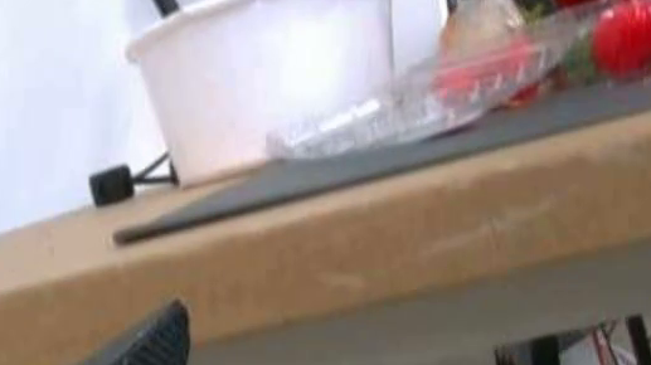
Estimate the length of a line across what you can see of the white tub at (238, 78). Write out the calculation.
Actual size ≈ 19.2 cm
Edges: (156, 114), (390, 14)
Size in the image = √((390 − 156)² + (114 − 14)²) = 254 px
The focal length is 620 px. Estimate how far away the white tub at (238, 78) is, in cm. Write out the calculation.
Depth = focal length × actual size ÷ size in the image = 620 × 19.2 ÷ 254 = 46.9 cm
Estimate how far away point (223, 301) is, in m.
0.171
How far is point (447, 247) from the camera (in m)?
0.164
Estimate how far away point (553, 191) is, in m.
0.160
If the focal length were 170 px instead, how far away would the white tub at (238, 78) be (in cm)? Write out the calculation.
Depth = focal length × actual size ÷ size in the image = 170 × 19.2 ÷ 254 = 12.9 cm
